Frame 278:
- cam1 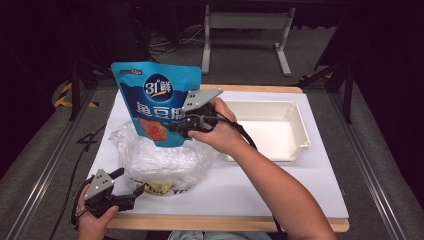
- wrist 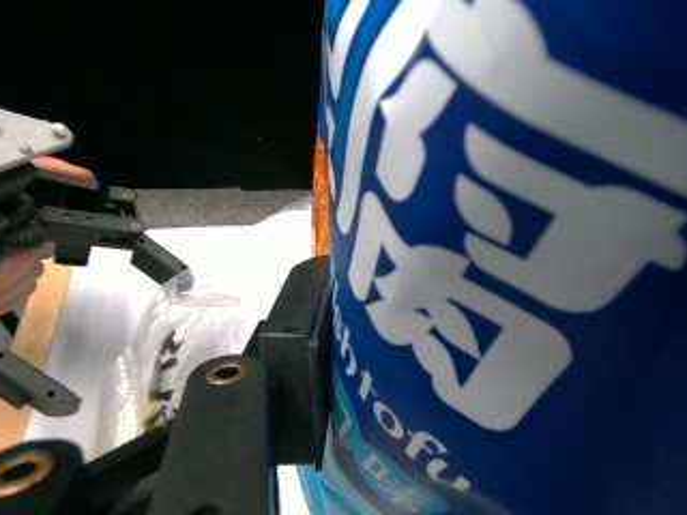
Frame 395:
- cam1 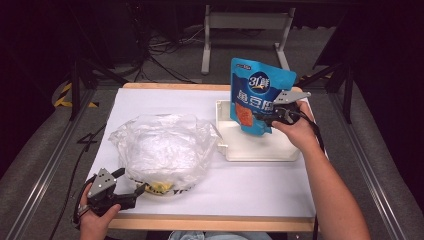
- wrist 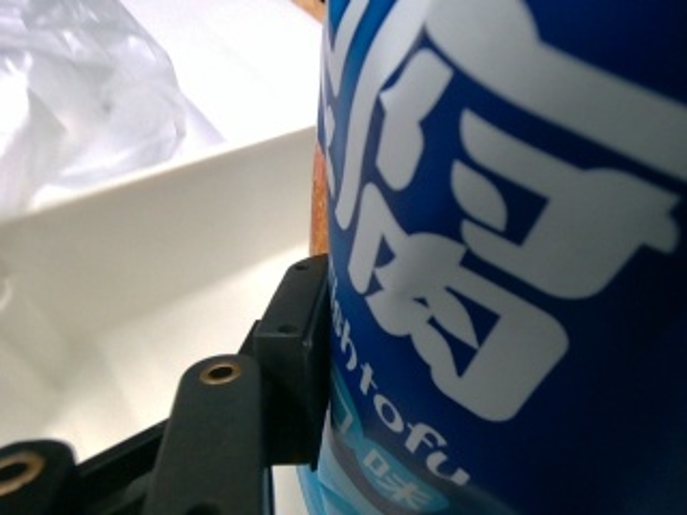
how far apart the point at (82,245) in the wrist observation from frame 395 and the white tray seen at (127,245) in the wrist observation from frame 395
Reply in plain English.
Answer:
It's about 17 millimeters.
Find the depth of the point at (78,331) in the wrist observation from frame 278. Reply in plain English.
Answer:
Close to 340 millimeters.
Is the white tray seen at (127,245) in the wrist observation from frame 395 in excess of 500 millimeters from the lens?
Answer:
No
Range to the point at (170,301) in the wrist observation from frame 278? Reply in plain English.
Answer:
Roughly 255 millimeters.
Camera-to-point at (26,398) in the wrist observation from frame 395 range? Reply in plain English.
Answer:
It's roughly 196 millimeters from the lens.
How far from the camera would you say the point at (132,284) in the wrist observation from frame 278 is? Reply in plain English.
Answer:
Maybe 372 millimeters.
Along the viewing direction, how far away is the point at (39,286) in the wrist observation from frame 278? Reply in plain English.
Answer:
The camera is 377 millimeters from the point at (39,286) in the wrist observation from frame 278.
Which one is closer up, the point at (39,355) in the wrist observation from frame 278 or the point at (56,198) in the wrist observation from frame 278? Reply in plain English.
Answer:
Looks like the point at (56,198) in the wrist observation from frame 278.
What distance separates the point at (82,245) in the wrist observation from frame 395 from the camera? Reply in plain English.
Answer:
I'd say 195 millimeters.
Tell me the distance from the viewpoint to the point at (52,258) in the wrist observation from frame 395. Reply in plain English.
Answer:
Its depth is about 191 millimeters.
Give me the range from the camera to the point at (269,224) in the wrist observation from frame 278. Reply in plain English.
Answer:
Around 275 millimeters.
